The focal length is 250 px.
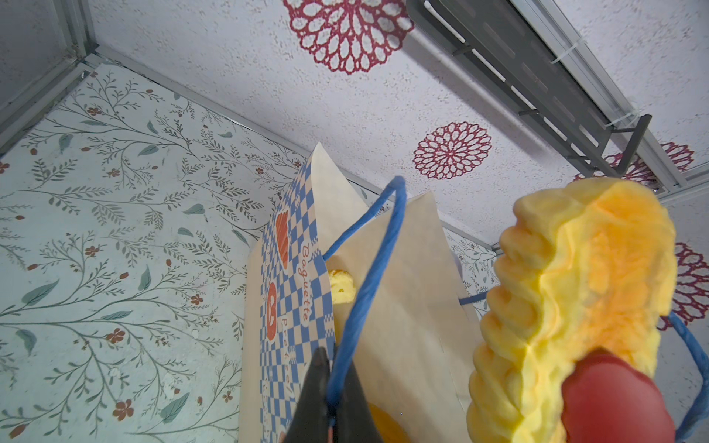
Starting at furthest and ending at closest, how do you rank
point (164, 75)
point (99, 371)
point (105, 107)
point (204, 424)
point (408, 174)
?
point (408, 174), point (164, 75), point (105, 107), point (204, 424), point (99, 371)

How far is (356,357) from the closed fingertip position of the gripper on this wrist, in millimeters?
262

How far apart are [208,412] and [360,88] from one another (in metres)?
0.533

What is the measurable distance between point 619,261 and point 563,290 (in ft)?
0.071

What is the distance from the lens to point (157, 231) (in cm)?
35.9

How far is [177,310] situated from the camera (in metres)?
0.333

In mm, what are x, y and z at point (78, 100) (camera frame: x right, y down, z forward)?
(-389, -171, 376)

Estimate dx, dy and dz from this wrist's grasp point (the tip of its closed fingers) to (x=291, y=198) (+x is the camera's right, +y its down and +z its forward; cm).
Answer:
(-3.9, -6.9, 13.9)

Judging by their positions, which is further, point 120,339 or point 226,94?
point 226,94

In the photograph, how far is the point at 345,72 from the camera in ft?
1.488

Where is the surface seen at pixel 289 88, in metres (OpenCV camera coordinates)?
(-0.087, -0.241, 0.486)

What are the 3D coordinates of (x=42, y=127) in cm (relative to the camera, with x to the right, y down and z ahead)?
(-40.1, -12.0, 33.9)

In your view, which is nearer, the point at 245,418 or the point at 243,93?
the point at 245,418

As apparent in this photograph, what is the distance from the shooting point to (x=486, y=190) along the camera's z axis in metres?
0.674

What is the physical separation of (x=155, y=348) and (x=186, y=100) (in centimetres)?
40.1

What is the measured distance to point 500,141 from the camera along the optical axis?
54.6 cm

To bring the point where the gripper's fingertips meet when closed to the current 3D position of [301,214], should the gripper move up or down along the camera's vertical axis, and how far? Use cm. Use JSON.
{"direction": "up", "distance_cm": 5.5}

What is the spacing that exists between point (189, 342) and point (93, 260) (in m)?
0.154

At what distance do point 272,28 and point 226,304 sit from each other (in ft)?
1.369

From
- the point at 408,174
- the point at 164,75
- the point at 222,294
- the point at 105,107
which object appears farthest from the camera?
the point at 408,174

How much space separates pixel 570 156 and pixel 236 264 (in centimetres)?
59.4

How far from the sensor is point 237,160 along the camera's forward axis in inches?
18.68

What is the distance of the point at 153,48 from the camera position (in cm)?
44.5

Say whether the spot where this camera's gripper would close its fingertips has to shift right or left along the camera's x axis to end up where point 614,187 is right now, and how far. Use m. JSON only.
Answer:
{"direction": "right", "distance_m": 0.119}

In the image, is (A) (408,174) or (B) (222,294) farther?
(A) (408,174)

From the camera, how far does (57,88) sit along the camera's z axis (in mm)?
382

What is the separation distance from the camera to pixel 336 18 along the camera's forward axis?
39.0 cm
